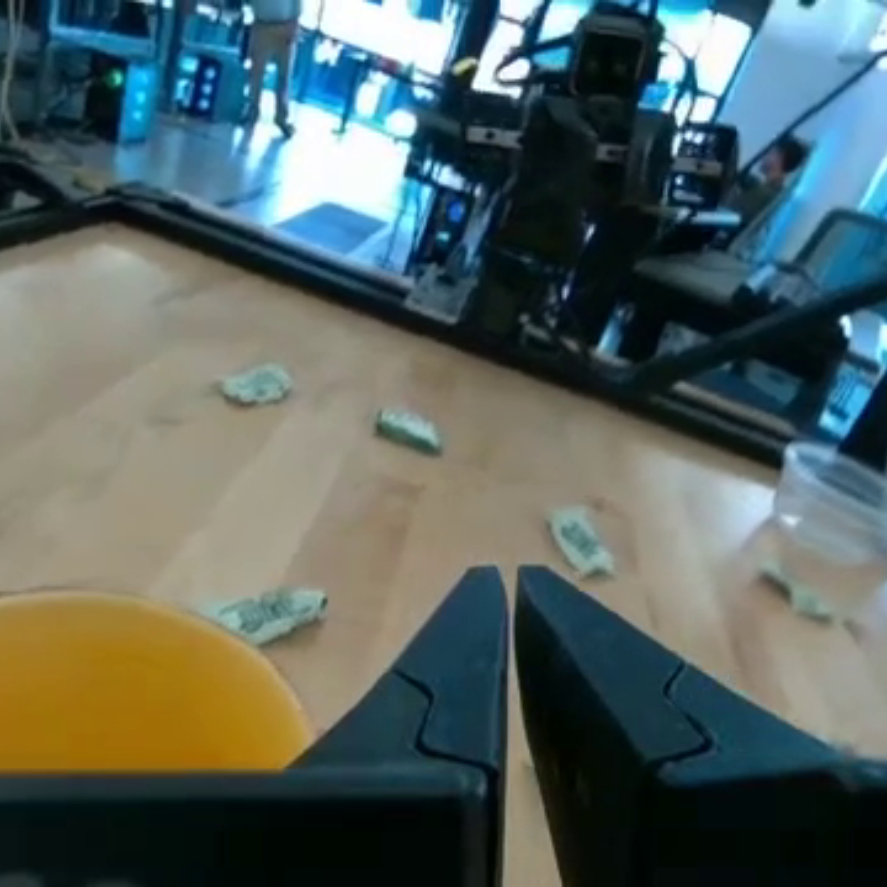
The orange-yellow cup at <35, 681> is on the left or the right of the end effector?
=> left
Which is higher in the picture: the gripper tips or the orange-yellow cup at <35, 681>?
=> the gripper tips
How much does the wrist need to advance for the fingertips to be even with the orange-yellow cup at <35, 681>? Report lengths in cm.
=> 3
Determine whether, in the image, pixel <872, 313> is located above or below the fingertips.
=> above
